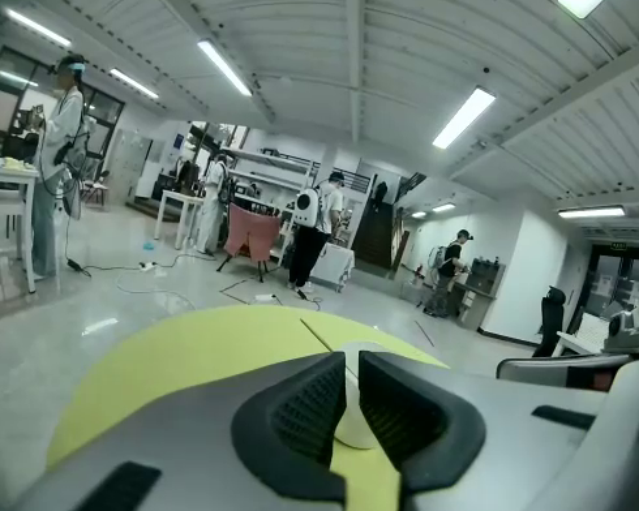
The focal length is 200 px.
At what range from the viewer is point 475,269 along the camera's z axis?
351.1cm

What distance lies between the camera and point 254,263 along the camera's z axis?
3.258 metres

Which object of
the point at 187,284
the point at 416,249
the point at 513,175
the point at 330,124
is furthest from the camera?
the point at 416,249

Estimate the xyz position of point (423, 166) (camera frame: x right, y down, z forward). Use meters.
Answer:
(2.142, -1.922, 3.606)

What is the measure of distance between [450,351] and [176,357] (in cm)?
278.5

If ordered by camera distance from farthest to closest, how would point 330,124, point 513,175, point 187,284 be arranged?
point 330,124 > point 513,175 > point 187,284

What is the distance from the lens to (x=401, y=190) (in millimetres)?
4457

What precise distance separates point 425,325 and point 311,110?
4405 mm

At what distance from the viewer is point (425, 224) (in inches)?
180.45

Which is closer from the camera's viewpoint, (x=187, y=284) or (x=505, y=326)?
(x=187, y=284)

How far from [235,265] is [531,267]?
5320mm

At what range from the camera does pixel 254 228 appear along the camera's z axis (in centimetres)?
237.0

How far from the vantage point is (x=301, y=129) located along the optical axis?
398.9cm

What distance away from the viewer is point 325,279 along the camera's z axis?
314.6 cm

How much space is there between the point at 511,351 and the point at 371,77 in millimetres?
4908

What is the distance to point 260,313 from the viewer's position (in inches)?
17.16

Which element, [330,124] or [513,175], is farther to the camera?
[330,124]

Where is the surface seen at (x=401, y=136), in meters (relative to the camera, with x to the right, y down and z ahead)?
(1.473, -2.277, 3.186)

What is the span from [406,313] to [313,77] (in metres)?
4.010

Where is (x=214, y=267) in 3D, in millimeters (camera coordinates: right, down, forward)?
(-1412, 163, 2560)

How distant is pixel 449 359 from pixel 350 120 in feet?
13.762

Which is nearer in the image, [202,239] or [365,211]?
[202,239]

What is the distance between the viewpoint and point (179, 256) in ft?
8.336
